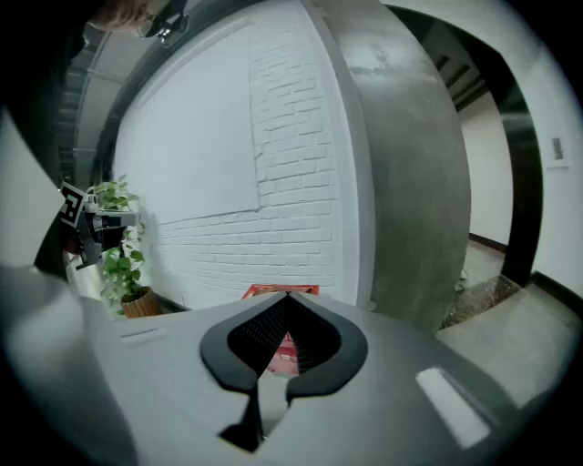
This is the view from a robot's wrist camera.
distance between pixel [412, 307] and pixel [301, 177] (millimetres): 849
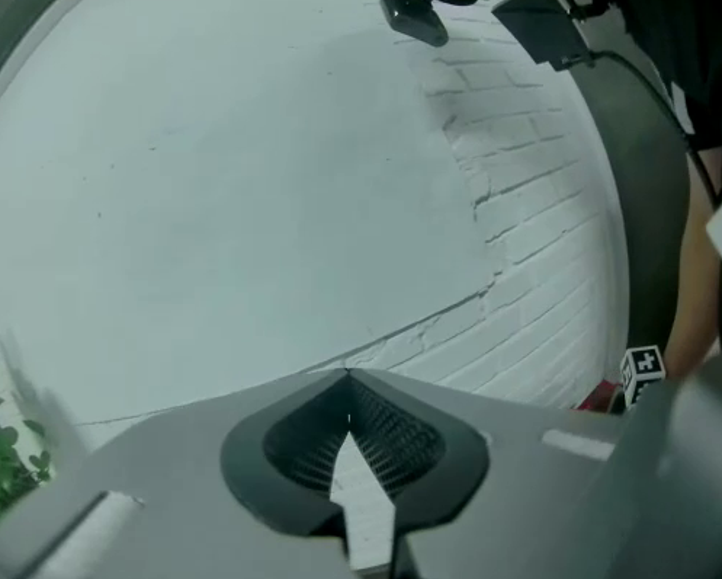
distance between pixel [549, 345] and pixel [545, 232] (millimetres): 243
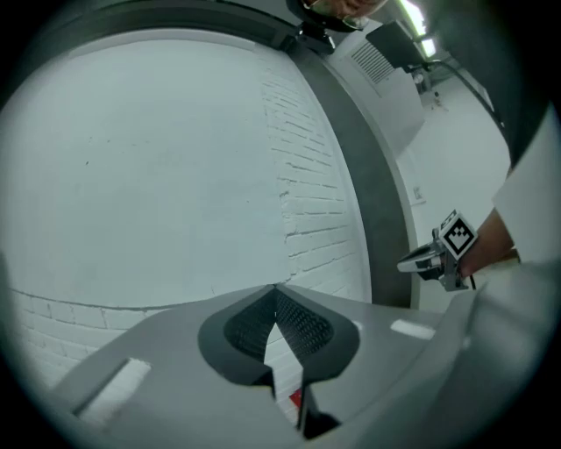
distance between pixel [371, 255] and pixel [234, 252] (millimetres): 680
